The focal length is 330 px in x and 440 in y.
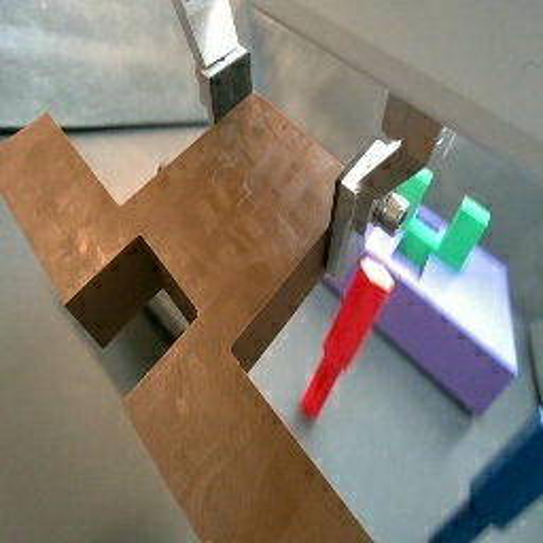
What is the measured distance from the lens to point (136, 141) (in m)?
0.42

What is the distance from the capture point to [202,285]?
0.12 metres

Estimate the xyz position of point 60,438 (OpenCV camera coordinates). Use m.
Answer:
(-0.110, 0.067, 0.176)

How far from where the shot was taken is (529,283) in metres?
0.52

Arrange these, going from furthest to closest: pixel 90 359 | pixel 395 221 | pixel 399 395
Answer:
pixel 399 395 → pixel 90 359 → pixel 395 221

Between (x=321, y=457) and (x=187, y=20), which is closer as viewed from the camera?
(x=187, y=20)

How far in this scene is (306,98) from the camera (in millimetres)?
654

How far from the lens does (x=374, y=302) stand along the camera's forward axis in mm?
197

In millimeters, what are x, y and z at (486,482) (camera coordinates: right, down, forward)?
(125, 90, 185)

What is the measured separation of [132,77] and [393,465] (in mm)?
451

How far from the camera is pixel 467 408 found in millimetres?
328

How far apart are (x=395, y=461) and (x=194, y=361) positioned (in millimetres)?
210

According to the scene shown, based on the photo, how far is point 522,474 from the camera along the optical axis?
170 mm

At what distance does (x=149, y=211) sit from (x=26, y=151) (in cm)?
6.1

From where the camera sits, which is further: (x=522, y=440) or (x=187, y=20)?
(x=522, y=440)

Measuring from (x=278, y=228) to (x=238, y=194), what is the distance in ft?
0.07

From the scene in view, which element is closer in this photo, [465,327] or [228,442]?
[228,442]

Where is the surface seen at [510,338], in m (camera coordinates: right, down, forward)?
(0.245, 0.051, 0.328)

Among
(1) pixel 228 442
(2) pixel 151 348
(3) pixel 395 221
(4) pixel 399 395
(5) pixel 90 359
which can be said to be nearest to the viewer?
(1) pixel 228 442

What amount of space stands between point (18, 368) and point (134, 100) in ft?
1.07

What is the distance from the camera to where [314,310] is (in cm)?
33.6

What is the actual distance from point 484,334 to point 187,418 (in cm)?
31.9

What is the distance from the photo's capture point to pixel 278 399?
248 mm
